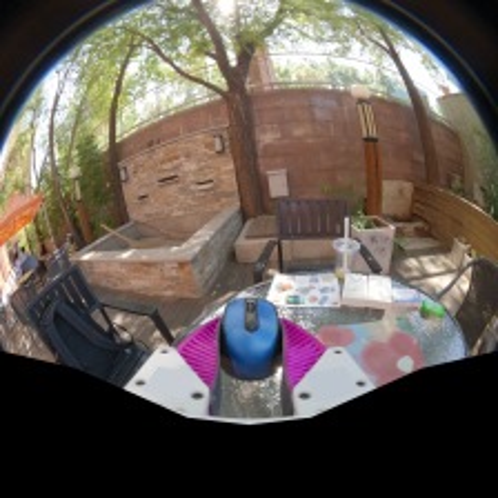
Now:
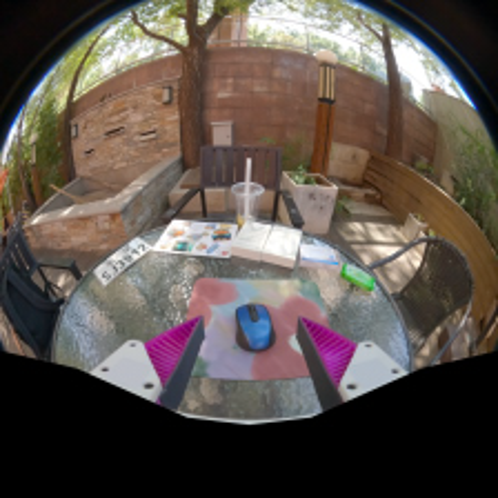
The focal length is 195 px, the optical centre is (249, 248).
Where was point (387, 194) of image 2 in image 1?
[434, 223]
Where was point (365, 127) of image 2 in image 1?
[405, 158]
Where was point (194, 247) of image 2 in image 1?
[306, 300]
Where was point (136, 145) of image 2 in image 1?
[193, 194]
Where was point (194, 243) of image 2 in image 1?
[305, 296]
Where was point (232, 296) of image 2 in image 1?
[351, 338]
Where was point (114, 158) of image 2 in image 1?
[171, 206]
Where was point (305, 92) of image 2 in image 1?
[347, 131]
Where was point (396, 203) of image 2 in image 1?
[443, 231]
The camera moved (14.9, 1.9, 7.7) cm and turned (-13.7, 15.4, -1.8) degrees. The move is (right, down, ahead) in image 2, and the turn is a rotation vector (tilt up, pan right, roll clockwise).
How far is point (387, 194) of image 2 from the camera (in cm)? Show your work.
Match in image 1: (434, 223)
Lens distortion: too large to triangulate
Depth ≈ 242.8 cm
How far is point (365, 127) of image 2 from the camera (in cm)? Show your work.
Match in image 1: (405, 158)
Lens distortion: too large to triangulate
Depth ≈ 253.4 cm
